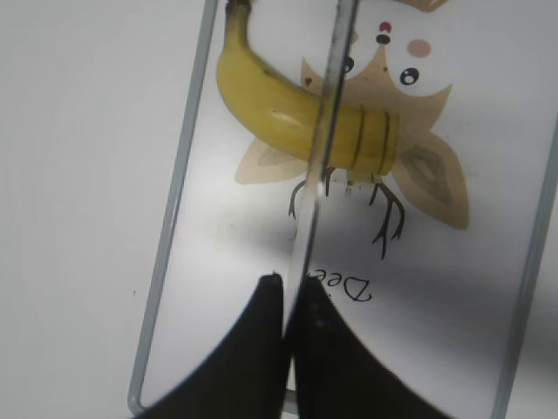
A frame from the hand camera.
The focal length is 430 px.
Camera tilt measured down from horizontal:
83 deg
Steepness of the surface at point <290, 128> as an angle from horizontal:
19 deg
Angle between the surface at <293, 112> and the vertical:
85 deg
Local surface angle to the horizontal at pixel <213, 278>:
1 deg
